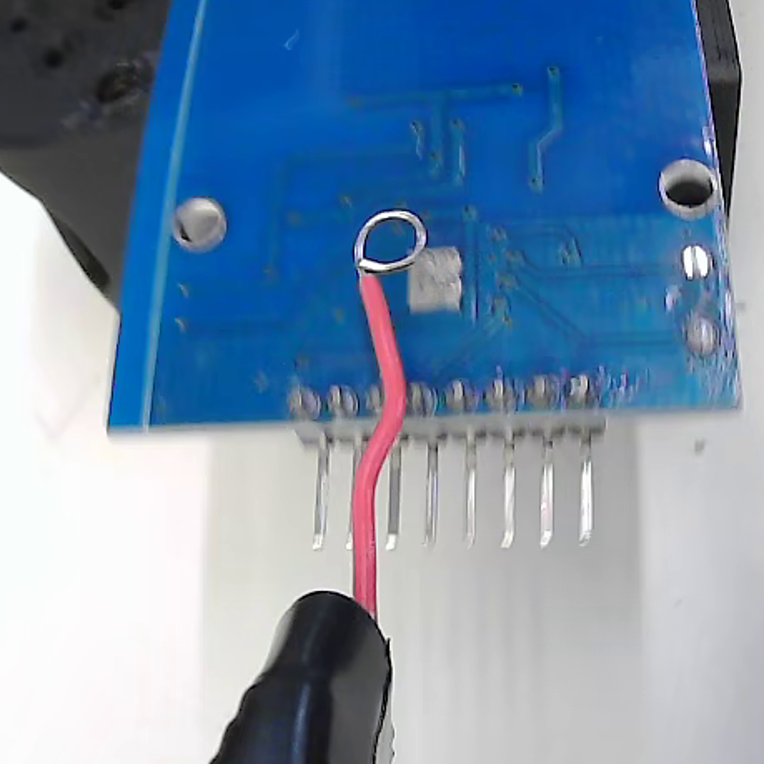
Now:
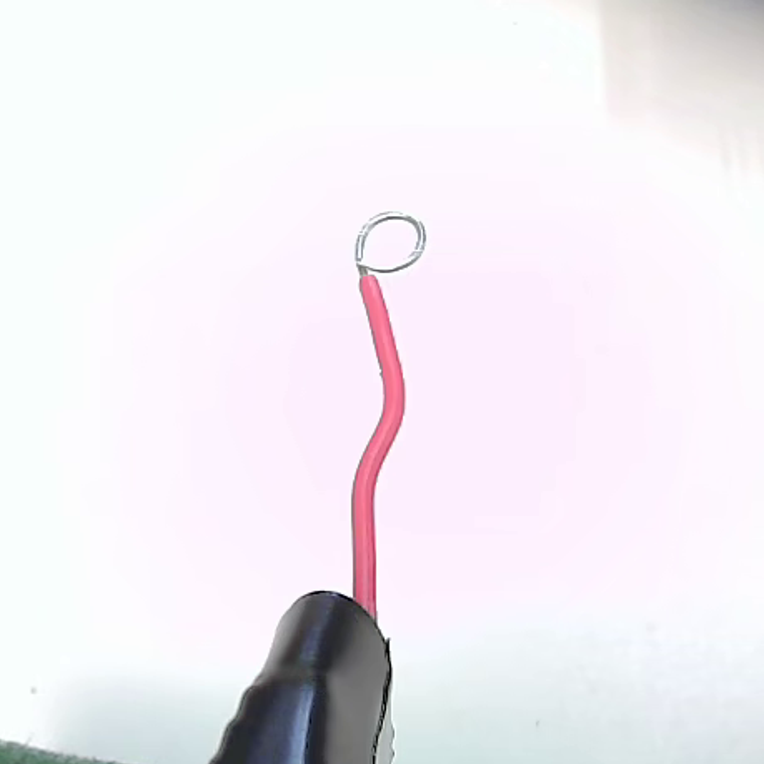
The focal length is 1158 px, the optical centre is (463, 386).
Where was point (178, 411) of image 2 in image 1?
out of view
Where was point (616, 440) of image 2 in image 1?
out of view
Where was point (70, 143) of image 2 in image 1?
out of view
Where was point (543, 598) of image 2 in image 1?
out of view
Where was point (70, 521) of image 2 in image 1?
out of view
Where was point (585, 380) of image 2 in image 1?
out of view
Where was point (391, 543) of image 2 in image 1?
out of view
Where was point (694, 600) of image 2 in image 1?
out of view
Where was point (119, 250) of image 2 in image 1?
out of view
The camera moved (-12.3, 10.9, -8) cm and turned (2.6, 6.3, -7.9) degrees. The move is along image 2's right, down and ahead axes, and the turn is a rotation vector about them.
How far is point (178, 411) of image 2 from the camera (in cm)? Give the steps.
Same point in image 1: out of view, so can't triangulate
Depth by eye ≈ 25.9 cm
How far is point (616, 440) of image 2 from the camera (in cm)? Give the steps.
Same point in image 1: out of view, so can't triangulate
Depth by eye ≈ 25.4 cm
